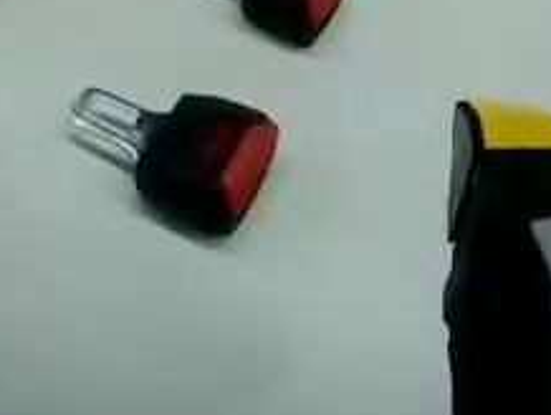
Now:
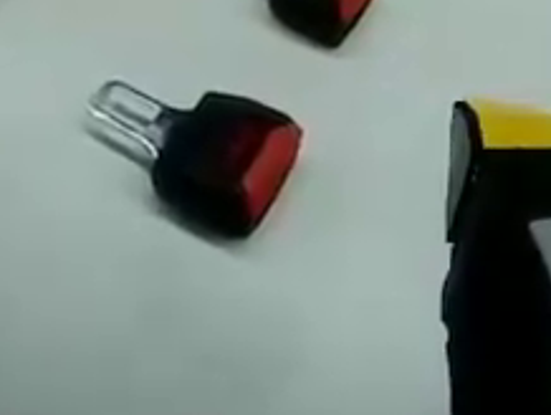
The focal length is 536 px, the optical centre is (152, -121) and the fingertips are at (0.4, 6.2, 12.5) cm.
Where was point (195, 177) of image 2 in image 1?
[178, 175]
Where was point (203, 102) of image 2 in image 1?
[180, 104]
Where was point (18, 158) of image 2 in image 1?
[4, 165]
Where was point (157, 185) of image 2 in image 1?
[140, 188]
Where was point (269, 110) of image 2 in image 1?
[244, 109]
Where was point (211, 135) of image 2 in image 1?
[189, 136]
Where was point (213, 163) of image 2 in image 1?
[193, 163]
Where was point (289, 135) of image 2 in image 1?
[265, 133]
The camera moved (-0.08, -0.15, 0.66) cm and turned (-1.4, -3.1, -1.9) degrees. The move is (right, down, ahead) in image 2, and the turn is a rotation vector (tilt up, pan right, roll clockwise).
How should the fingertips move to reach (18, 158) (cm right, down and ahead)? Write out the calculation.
Same point in image 1: (4, 165)
Lens distortion: too large to triangulate
Depth by eye ≈ 20.6 cm
Right of the camera ≈ -5.8 cm
Down from the camera ≈ 12.2 cm
From the fingertips = (right, down, depth) - fingertips = (-5.8, 12.2, 20.6) - (0.4, 6.2, 12.5) = (-6.2, 6.0, 8.1) cm
Between the fingers? no
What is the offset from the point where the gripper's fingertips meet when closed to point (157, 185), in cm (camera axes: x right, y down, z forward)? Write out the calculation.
Same point in image 1: (140, 188)
Lens distortion: significant, but it mostly cancels in the depth
Without the rotation = (140, 188) rotated by (1.4, 3.1, 1.9) degrees = (159, 171)
Parallax in y = 171 - 185 = -14 px
Pixels from centre = 171 - (-121) = 292 px
Depth = (focal length × move down - pixels from centre × move ahead) / parallax = (536 × (-0.15) - 292 × 0.66) / (-14) = (-80.4 - 192.72) / (-14) = -273.12 / (-14) = 19.5 cm
Right of the camera ≈ 0.2 cm
Down from the camera ≈ 12.6 cm
From the fingertips = (right, down, depth) - fingertips = (0.2, 12.6, 19.5) - (0.4, 6.2, 12.5) = (-0.2, 6.4, 7.0) cm
Between the fingers? no
